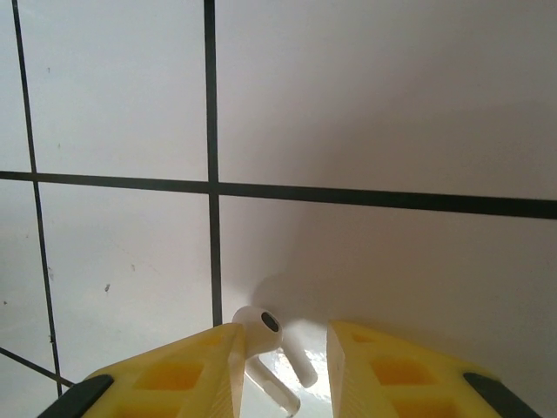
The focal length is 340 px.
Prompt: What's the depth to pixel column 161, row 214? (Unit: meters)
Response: About 0.120m.

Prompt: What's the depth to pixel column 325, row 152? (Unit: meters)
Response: About 0.090m.

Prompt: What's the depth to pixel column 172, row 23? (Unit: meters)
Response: About 0.106m.

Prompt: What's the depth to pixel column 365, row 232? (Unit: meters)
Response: About 0.088m.

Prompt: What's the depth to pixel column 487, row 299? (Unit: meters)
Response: About 0.077m.

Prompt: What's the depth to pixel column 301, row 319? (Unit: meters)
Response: About 0.100m.

